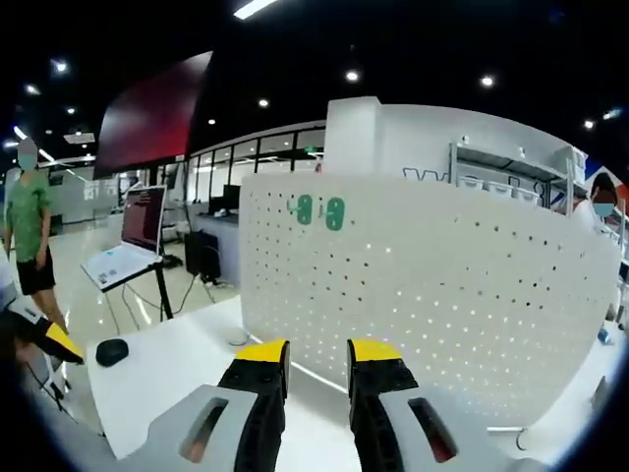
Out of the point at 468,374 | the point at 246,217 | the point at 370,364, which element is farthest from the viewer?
the point at 246,217

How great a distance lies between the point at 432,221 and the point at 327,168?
8.635 ft

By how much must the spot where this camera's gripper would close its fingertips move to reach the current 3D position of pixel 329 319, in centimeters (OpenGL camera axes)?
(0.7, -6.4, -18.3)

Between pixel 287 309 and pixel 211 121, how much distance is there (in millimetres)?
5067

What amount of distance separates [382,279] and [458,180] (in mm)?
1959

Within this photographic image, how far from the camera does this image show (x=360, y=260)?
26.8 cm

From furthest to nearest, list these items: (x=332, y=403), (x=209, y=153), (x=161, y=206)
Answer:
1. (x=209, y=153)
2. (x=161, y=206)
3. (x=332, y=403)

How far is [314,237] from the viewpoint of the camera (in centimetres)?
30.4

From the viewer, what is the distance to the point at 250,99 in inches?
120.50

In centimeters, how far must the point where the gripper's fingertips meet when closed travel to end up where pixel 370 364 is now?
5.1

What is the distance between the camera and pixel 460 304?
200 millimetres

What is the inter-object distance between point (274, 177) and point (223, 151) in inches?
217.06

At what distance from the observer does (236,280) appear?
2285mm

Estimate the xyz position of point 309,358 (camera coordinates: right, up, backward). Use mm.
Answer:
(-17, -219, -351)

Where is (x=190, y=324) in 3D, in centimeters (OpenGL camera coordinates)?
(-33.5, -21.5, -43.9)

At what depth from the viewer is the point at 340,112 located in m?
2.445

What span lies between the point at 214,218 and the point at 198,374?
2.347 metres

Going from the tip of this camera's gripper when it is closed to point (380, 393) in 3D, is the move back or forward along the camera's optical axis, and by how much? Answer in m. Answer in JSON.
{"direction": "back", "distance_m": 0.071}

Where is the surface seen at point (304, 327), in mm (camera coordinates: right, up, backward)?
(-25, -149, -344)

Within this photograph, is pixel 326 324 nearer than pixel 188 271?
Yes

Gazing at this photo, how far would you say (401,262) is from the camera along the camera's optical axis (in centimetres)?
23.8

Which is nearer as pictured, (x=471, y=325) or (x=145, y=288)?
(x=471, y=325)

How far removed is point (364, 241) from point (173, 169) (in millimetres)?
2884

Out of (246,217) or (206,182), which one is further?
(206,182)

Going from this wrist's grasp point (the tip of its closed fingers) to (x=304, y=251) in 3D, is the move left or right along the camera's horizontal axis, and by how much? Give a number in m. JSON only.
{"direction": "left", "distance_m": 0.033}

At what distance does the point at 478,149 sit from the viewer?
4.636 ft

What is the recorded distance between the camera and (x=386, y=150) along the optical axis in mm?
2469
